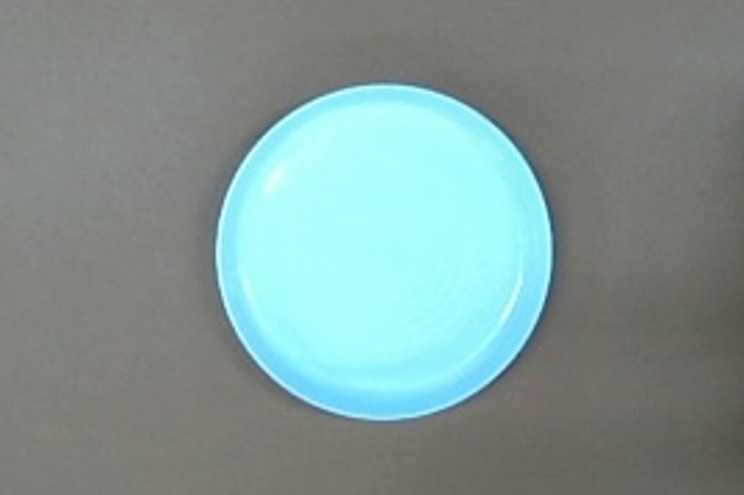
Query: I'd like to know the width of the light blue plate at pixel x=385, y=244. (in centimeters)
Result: That'd be about 18.5 centimeters.
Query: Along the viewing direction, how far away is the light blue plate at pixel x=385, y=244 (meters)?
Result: Its depth is about 0.600 meters.
